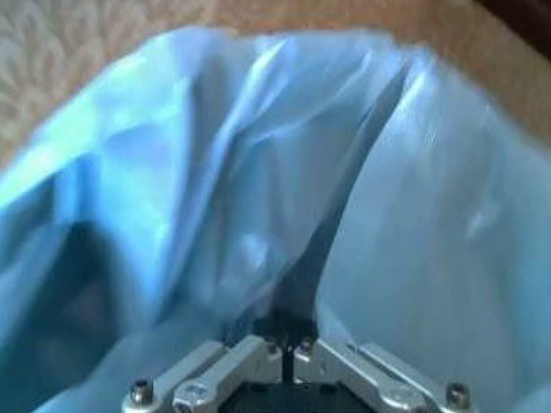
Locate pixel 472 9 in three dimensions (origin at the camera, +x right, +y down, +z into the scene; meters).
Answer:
(0.225, -0.170, 0.539)

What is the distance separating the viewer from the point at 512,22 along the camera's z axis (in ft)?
1.697

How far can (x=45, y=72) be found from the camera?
0.528 m

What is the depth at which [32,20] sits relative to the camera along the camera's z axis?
0.556m

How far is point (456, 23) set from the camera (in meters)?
0.533

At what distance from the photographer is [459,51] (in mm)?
520

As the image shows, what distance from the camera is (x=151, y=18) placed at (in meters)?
0.553

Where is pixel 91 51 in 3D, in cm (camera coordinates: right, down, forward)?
(-21.6, -13.7, 53.8)

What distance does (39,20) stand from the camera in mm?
556

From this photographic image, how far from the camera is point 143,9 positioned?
0.557 m

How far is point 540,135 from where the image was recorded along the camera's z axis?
479mm
